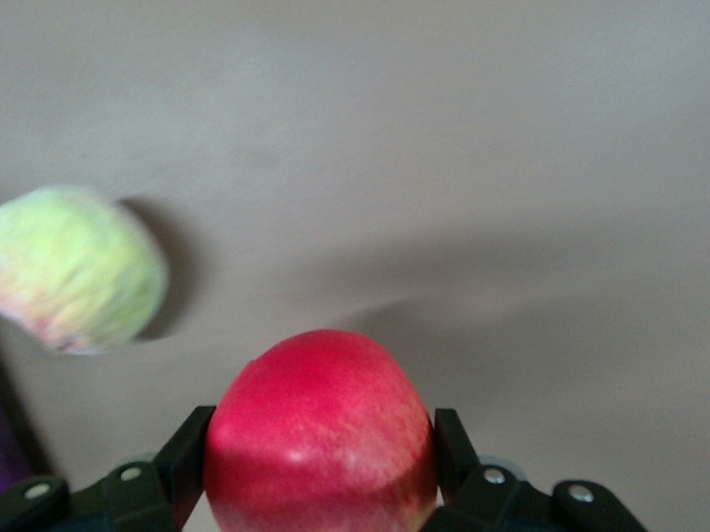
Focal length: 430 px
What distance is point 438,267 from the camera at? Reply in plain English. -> Seen from the camera, point 438,267 lies at a depth of 24.9 centimeters.
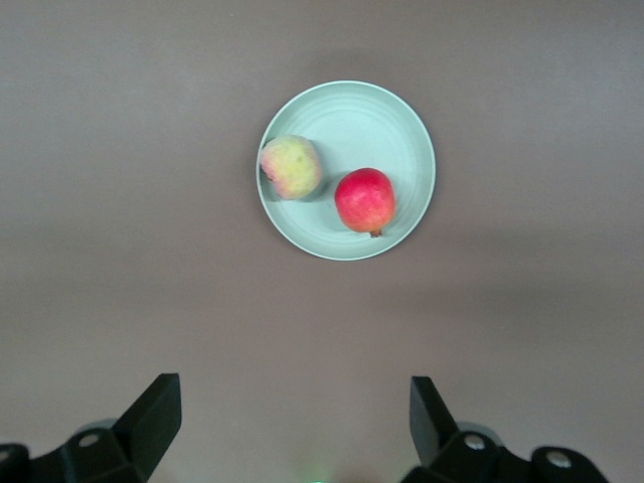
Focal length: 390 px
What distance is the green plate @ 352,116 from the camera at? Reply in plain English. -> Seen from the camera, the green plate @ 352,116 lies at a depth of 49.6 centimeters.
